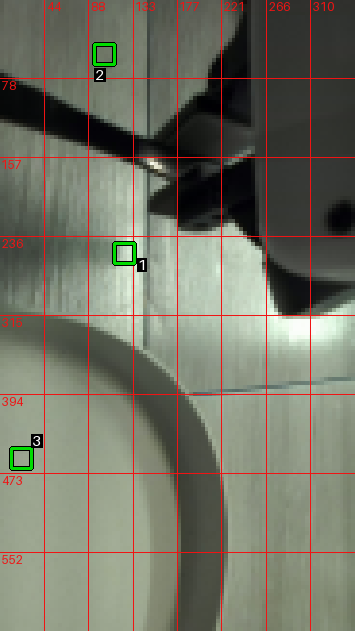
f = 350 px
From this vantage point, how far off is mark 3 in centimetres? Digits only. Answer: 15.9
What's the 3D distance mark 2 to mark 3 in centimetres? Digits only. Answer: 22.0
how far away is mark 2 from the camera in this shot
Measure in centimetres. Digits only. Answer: 20.2
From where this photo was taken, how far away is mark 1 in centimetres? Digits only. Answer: 20.3
